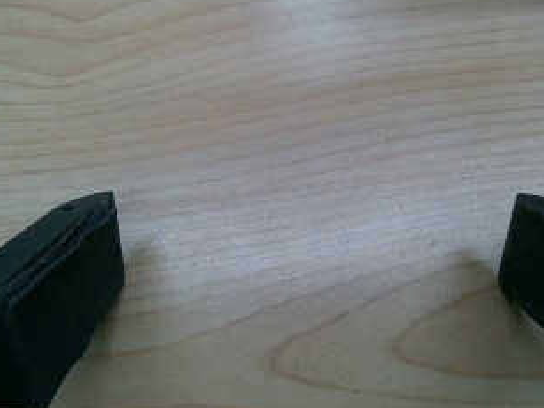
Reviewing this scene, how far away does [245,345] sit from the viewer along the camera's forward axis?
9.0cm

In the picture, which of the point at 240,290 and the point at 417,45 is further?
the point at 417,45

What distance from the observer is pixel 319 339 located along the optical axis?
3.56 inches

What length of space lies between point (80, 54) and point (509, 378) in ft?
0.502

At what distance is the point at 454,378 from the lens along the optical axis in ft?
0.286

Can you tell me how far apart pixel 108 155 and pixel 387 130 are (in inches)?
3.22

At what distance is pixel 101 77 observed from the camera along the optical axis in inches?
4.83

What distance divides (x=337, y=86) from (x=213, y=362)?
8.7 cm

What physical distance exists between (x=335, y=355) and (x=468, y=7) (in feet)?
0.413

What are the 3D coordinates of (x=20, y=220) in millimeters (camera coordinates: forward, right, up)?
(103, -68, -5)

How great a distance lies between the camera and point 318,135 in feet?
0.371

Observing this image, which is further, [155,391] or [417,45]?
[417,45]

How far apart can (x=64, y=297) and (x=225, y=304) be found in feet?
0.124

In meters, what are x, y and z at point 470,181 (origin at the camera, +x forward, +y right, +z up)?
(0.107, 0.055, 0.006)

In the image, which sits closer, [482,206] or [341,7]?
[482,206]

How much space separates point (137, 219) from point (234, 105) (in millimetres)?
45

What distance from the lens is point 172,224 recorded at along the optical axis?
10.2cm

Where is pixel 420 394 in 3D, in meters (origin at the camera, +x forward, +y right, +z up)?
(0.086, 0.033, -0.043)

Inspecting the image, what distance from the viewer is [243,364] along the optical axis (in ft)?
0.290

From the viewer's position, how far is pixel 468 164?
109 mm

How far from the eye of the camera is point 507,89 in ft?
0.392
